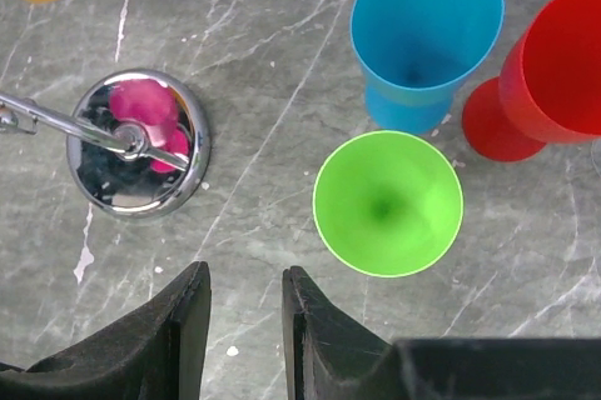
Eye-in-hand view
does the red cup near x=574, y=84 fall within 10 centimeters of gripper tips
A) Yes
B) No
B)
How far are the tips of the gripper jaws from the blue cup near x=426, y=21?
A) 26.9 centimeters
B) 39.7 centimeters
A)
